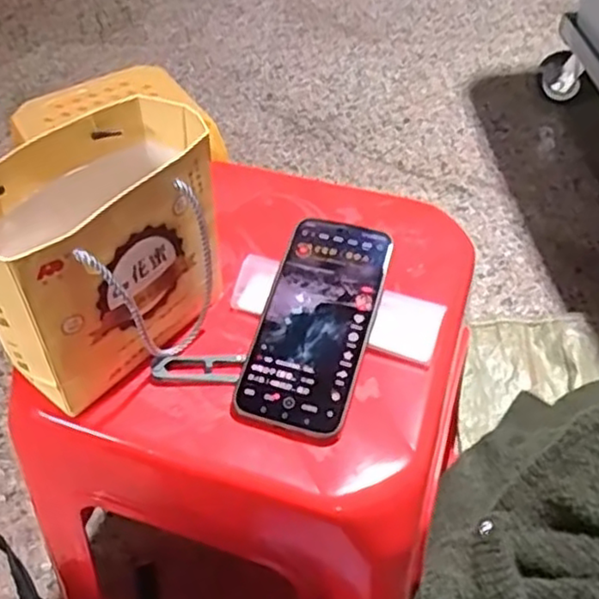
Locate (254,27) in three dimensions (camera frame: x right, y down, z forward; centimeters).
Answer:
(-11.1, -66.4, 167.5)

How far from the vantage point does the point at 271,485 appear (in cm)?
43.7

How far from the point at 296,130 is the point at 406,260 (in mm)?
949

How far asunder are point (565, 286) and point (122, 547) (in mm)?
807

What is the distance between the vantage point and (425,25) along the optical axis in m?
1.686

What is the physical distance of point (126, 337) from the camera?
0.443m

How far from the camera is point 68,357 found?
16.25 inches

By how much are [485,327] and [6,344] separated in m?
0.836

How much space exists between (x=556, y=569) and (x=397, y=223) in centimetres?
30.2

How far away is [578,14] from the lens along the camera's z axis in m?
1.333

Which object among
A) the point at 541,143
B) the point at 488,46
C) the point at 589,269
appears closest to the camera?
the point at 589,269

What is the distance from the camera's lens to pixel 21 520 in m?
0.898

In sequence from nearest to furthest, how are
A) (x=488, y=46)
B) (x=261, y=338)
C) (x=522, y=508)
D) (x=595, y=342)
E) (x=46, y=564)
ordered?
(x=261, y=338), (x=522, y=508), (x=46, y=564), (x=595, y=342), (x=488, y=46)

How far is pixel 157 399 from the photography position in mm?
465

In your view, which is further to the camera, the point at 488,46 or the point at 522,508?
the point at 488,46

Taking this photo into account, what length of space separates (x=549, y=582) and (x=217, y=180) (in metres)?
0.424

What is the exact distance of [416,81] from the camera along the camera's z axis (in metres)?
1.530

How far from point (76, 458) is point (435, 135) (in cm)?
112.6

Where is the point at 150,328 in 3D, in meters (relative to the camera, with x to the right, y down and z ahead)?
(-0.101, 0.020, 0.461)

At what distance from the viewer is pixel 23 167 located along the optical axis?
1.371 ft

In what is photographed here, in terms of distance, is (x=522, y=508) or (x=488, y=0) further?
(x=488, y=0)

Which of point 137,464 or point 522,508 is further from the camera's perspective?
point 522,508

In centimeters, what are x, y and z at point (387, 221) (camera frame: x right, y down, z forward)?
(7.3, -6.6, 58.6)
